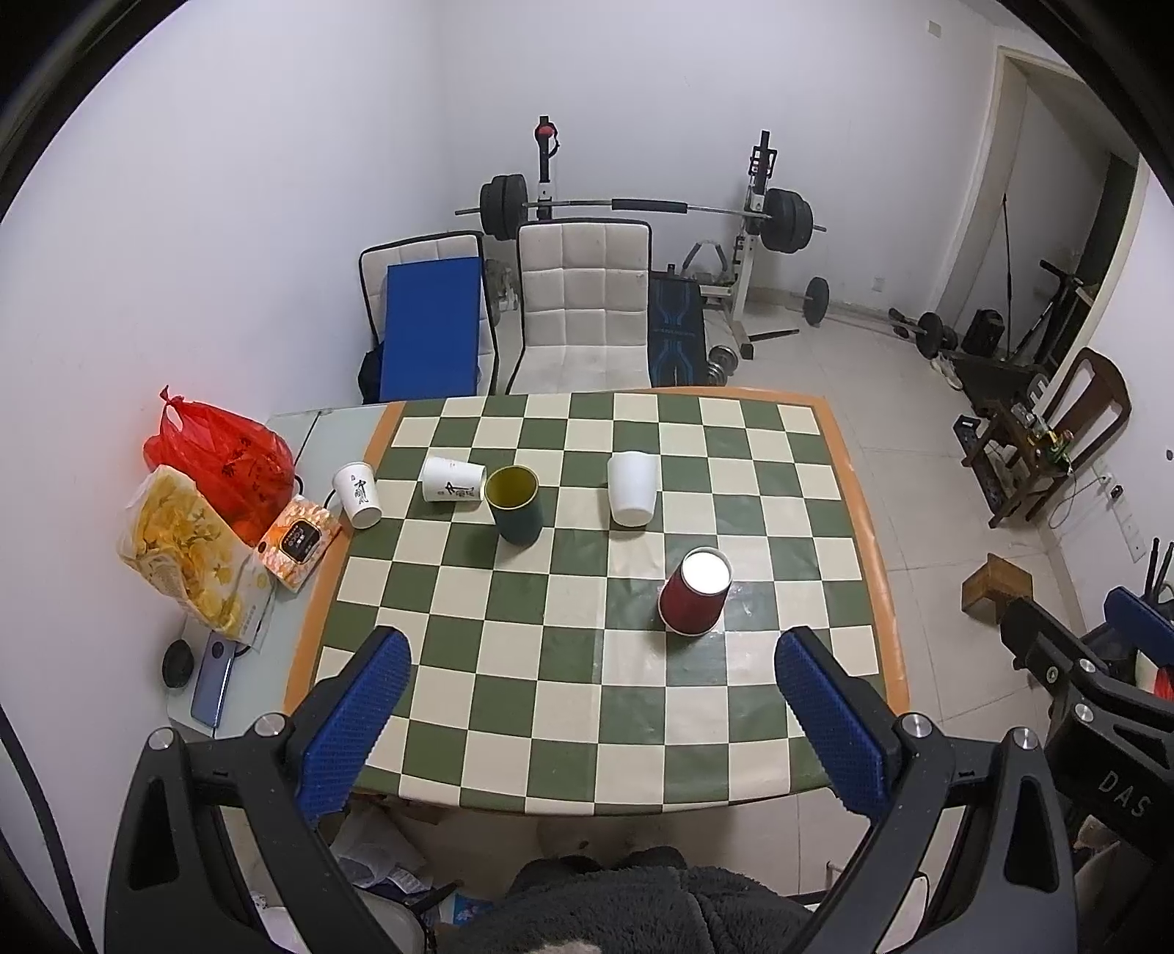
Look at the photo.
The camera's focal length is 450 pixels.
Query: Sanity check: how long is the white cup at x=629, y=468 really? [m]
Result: 0.107 m
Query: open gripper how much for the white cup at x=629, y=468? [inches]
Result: 2.7 in
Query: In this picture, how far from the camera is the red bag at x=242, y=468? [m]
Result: 0.581 m
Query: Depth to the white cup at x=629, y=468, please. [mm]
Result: 632 mm
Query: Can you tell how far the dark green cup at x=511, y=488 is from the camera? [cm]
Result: 60.2 cm
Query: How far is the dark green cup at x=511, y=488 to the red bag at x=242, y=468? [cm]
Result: 47.1 cm
